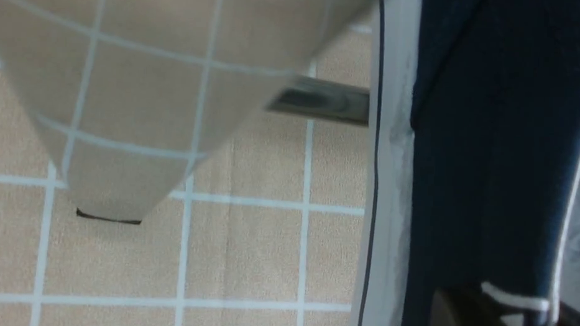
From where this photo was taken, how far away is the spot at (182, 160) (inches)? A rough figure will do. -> I'd say 8 inches.
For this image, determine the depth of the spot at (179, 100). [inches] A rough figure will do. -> 8 inches or so.
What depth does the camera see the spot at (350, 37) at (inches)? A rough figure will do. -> I'd say 9 inches.
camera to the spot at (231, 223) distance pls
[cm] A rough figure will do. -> 21 centimetres or so.
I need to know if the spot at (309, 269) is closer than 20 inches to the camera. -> Yes.
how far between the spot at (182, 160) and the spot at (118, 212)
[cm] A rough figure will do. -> 3 centimetres
